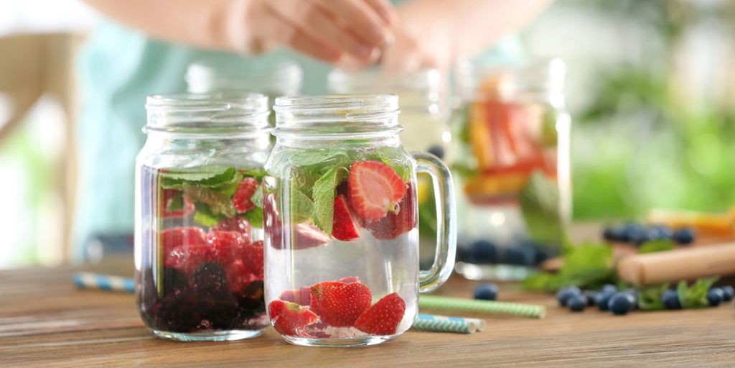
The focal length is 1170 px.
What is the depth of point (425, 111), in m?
0.762
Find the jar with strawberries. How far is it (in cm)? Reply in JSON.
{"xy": [201, 217], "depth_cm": 59.7}
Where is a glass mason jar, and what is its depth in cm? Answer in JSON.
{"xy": [347, 223], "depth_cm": 56.7}
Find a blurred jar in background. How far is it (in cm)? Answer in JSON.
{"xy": [511, 167], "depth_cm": 79.2}
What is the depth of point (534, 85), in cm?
80.7
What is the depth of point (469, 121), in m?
0.808
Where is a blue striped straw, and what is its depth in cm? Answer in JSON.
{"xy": [447, 324], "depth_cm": 63.0}
